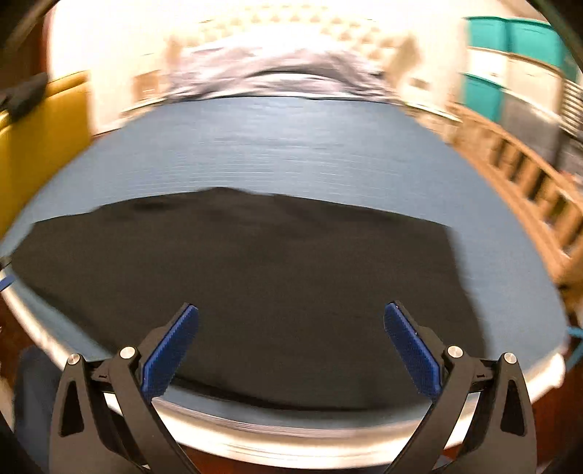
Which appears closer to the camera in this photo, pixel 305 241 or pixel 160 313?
pixel 160 313

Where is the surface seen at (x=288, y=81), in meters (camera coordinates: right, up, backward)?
(-0.025, 0.915, -1.053)

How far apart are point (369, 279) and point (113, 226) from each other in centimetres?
38.3

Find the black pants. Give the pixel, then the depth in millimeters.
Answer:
(255,292), 215 millimeters

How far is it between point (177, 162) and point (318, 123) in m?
0.468

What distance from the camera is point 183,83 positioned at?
1.161m

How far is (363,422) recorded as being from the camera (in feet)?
0.451

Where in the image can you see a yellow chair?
(40, 146)

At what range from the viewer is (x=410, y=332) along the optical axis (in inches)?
3.39

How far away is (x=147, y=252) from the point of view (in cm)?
24.9

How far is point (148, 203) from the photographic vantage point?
30.8cm

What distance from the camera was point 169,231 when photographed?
274 mm

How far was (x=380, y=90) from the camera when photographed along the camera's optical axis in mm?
1223

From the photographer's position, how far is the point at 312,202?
0.297 meters

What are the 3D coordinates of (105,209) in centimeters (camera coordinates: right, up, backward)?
(-35.4, 6.1, -31.4)

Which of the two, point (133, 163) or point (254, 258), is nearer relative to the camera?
point (254, 258)

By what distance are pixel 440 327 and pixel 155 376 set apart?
0.243 metres

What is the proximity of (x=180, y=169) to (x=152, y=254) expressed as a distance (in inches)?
10.22

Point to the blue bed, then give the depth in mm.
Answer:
(292, 153), 480 mm
